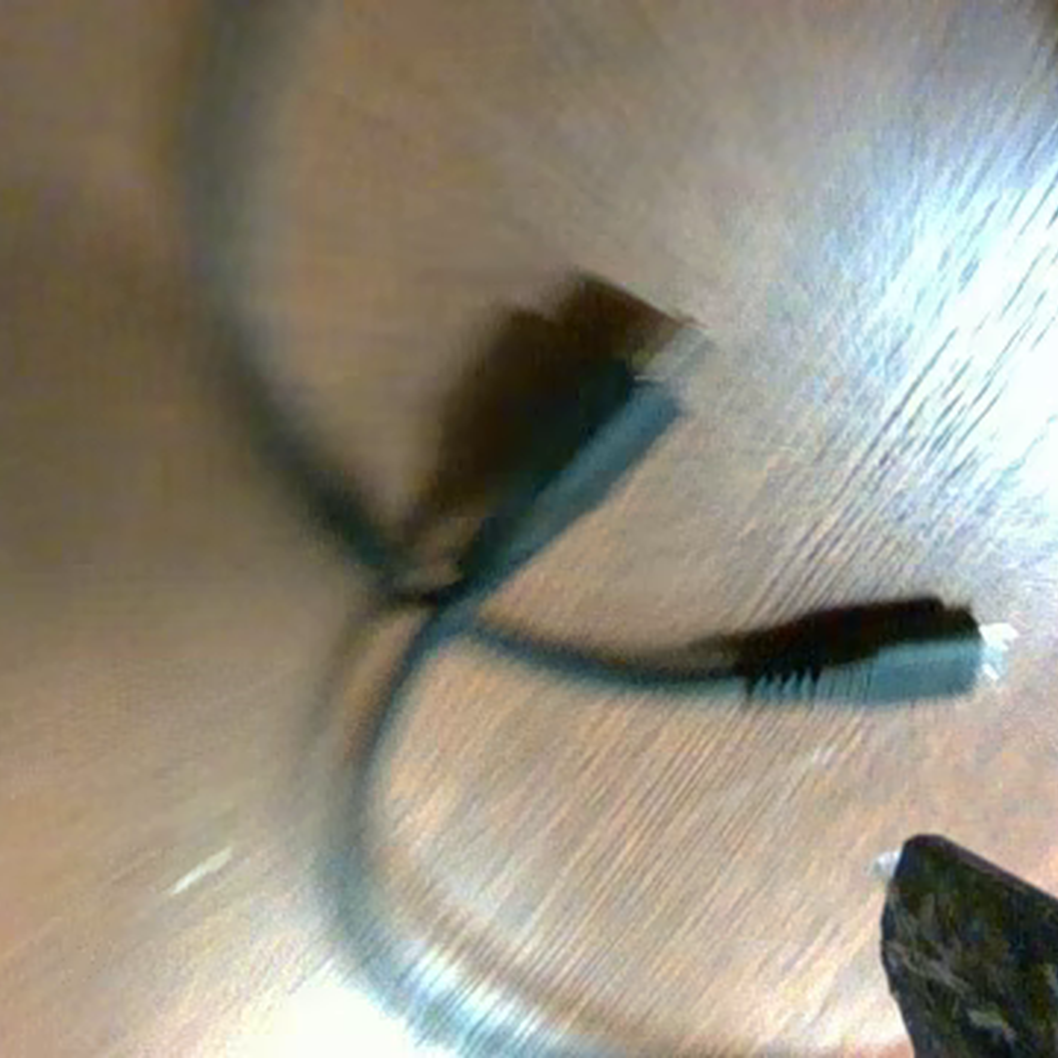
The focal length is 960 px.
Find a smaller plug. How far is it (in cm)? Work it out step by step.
Location: (891, 650)
Endpoints: (742, 670), (1010, 639)
Span in pixels = √((1010 − 742)² + (670 − 639)²) = 270 px
True span ≈ 4.9 cm
Depth = focal length × true span / span in pixels = 960 × 4.9 / 270 = 17.4 cm
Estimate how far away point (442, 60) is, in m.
0.133
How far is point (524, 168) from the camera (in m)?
0.140
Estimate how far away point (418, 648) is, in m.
0.173
